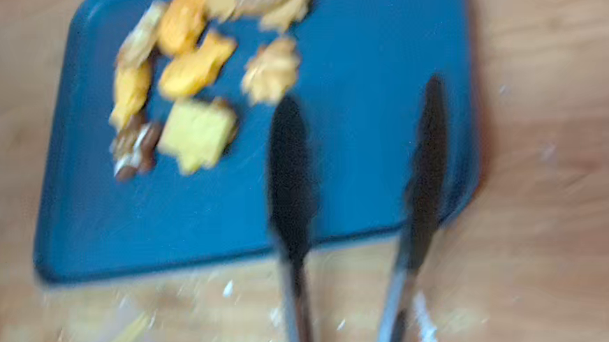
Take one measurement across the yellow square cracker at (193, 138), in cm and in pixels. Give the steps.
True span ≈ 5.2 cm
Opposite edges: (179, 168), (212, 102)
Span in pixels = √((212 - 179)² + (168 - 102)²) = 74 px
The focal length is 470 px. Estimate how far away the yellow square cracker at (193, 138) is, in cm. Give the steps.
Depth = focal length × true span / span in pixels = 470 × 5.2 / 74 = 33.0 cm
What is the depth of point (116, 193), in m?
0.385
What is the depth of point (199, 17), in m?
0.367
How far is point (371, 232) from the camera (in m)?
0.274
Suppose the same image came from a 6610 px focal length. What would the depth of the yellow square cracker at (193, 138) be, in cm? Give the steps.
Depth = focal length × true span / span in pixels = 6610 × 5.2 / 74 = 464.5 cm
